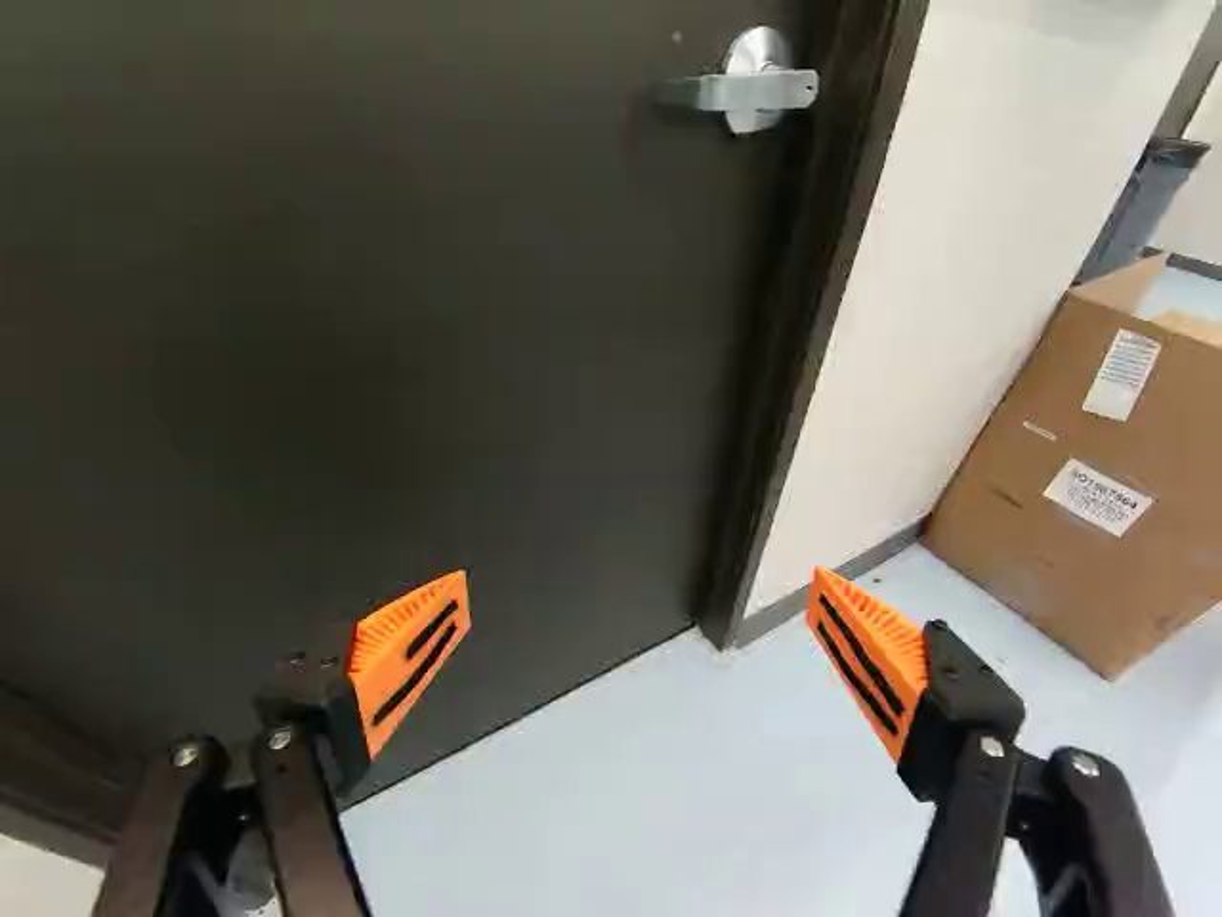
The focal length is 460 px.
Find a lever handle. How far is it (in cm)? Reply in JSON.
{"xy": [747, 86], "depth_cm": 36.5}
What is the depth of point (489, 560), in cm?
61.1
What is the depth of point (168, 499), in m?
0.385
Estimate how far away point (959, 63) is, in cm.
44.5
